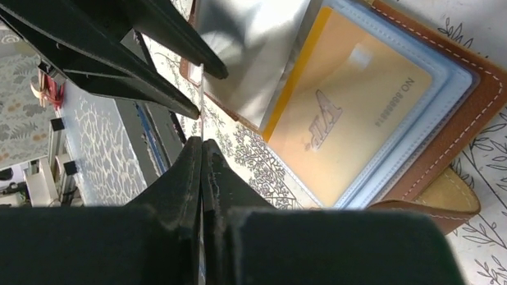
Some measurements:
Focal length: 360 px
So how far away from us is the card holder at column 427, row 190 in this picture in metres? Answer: The depth is 0.142m.
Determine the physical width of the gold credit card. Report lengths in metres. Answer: About 0.053m.
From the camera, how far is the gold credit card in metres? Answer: Looks like 0.150m.
